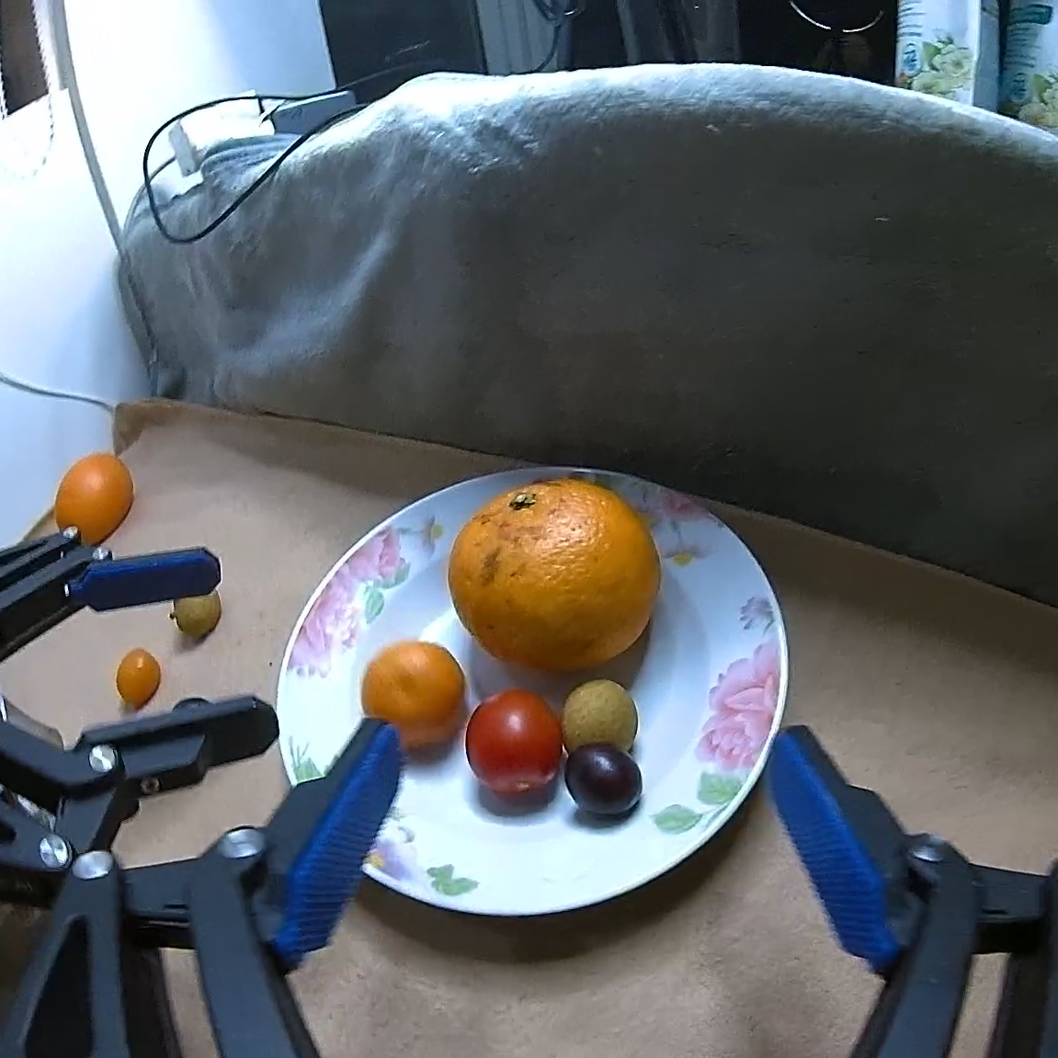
Between the small orange fruit near (414, 692) and the dark plum near (602, 779), the one that comes first in depth is the dark plum.
In terms of distance to the camera, between the floral white plate near (724, 571) and the red tomato near (515, 741) the larger belongs to the floral white plate.
Of the tan longan near (597, 715) and the small kumquat near (138, 676), the one nearer the lens is the tan longan.
The direct distance between the tan longan near (597, 715) and the small orange fruit near (414, 692) works out to 6.0 centimetres.
